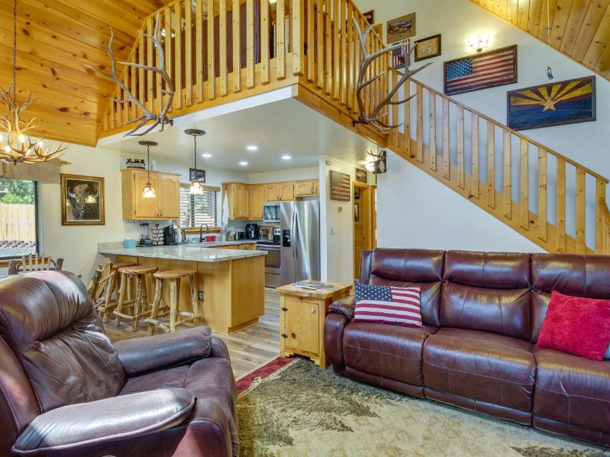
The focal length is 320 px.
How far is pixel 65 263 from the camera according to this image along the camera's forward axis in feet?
14.2

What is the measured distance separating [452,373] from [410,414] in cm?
39

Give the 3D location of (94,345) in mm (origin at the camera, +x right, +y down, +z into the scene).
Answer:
(-1090, 607, 1643)

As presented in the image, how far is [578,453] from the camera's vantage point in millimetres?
1778

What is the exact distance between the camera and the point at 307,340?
9.19 feet

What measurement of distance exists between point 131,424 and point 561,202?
14.2ft

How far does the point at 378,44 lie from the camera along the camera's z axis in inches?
181

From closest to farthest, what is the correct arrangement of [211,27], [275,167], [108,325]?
[211,27], [108,325], [275,167]

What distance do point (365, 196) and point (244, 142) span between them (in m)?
3.38

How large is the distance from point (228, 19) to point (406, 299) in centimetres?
342

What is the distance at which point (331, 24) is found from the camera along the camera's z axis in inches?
128

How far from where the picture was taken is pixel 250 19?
2.95 m

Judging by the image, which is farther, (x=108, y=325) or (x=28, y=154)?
(x=108, y=325)

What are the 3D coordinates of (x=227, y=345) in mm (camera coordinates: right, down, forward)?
(-806, 1224, 3337)

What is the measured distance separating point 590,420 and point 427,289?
123 centimetres

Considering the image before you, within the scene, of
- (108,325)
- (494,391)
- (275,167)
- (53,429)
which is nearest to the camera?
(53,429)

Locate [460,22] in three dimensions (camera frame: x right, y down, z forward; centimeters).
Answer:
(246, -327, 514)

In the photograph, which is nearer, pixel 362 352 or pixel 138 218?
pixel 362 352

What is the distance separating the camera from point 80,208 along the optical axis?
4.51 m

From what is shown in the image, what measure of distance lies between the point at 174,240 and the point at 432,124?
4489 mm

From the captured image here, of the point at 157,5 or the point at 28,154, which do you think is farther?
the point at 157,5

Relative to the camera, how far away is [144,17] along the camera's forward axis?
398cm

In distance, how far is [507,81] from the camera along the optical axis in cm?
480
